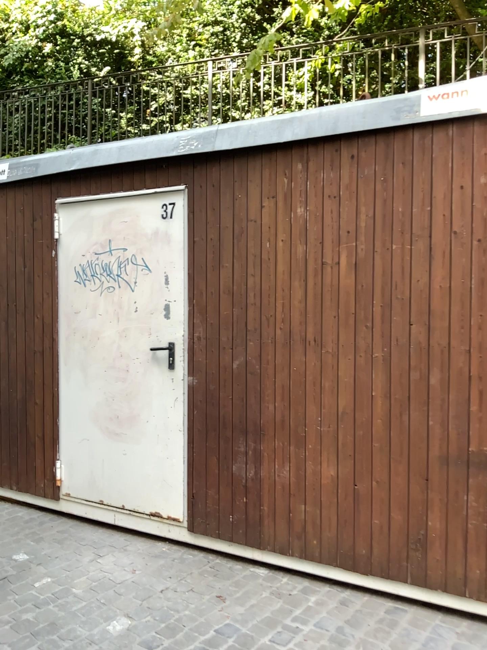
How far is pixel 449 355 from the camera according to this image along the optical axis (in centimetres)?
249

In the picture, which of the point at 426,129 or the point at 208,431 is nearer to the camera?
the point at 426,129

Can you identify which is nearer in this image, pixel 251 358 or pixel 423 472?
pixel 423 472

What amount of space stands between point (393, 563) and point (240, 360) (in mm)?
1281

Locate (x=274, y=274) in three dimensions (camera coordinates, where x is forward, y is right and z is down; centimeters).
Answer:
(291, 16, -26)

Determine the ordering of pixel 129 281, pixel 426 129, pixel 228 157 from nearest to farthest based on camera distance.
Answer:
pixel 426 129 → pixel 228 157 → pixel 129 281

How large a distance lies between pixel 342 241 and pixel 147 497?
197 cm

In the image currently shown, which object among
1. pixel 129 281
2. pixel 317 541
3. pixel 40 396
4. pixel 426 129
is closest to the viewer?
pixel 426 129

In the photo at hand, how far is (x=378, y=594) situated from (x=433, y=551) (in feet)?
1.32

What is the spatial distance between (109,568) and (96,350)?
1.31m

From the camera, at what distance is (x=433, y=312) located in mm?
2523

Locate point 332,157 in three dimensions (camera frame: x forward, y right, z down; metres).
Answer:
(2.74, 0.45, -0.84)

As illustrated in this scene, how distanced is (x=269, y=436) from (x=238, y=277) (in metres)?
0.89

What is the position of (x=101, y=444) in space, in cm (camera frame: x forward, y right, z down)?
(351, -93, 79)

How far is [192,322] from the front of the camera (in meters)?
3.15

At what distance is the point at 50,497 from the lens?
3.76 m

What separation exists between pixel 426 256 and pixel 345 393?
0.78 m

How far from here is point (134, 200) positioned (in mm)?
3336

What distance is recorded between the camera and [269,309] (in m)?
2.93

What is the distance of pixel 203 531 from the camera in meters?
3.19

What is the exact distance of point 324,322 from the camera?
278cm

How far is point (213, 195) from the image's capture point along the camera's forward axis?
121 inches

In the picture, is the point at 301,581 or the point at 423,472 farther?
the point at 301,581
